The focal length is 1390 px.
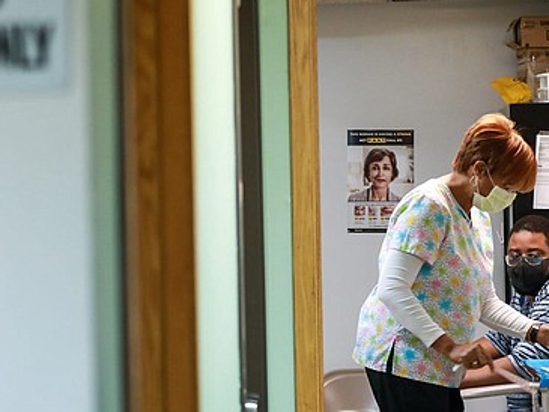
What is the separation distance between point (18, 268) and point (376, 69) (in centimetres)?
479

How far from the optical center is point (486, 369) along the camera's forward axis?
17.9ft

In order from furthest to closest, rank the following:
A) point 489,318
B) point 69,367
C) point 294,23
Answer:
point 489,318 > point 294,23 > point 69,367

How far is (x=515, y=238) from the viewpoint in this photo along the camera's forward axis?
5495 millimetres

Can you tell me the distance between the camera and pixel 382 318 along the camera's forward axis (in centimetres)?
417

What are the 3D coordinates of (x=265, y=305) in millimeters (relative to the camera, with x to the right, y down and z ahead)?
(-24, 263, 3641)

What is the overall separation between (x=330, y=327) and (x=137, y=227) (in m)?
4.58

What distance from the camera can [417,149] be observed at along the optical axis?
638 cm

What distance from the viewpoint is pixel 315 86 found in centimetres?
375

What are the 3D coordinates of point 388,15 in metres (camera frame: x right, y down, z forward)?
(0.53, -0.87, 6.41)

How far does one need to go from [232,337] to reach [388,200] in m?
3.59

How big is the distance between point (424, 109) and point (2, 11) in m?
4.74

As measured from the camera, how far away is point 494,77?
640cm

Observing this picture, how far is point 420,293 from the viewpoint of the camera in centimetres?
413

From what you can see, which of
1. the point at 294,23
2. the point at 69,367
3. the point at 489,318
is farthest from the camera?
the point at 489,318

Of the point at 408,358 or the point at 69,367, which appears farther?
the point at 408,358

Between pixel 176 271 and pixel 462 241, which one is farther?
pixel 462 241

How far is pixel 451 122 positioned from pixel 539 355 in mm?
1437

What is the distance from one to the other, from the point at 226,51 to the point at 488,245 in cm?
173

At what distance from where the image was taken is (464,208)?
13.7 feet

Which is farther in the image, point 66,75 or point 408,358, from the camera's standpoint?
point 408,358

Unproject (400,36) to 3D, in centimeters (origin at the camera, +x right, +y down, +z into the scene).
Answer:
(58, -78, 642)

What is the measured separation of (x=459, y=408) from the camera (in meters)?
4.23
